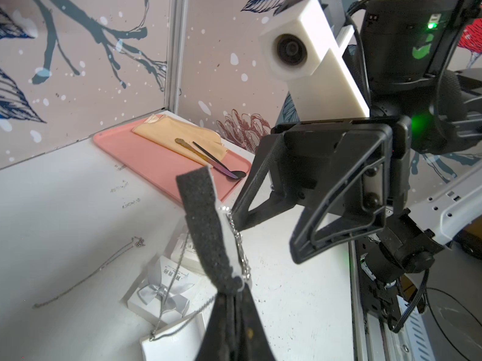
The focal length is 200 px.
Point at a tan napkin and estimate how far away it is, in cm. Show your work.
Pixel: (161, 129)
Edges: (147, 119), (224, 155)
Apparent size = √((224 - 147)² + (155 - 119)²) = 85 px
Physical size ≈ 28.2 cm
Distance = focal length × physical size / apparent size = 200 × 28.2 / 85 = 66.4 cm
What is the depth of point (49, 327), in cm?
25.3
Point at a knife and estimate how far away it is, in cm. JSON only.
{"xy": [222, 169], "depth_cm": 58.0}
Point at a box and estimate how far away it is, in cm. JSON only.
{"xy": [147, 296], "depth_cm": 28.3}
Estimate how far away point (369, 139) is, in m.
0.119
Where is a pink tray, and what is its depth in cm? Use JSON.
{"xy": [155, 162], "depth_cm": 53.9}
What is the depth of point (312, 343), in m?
0.317
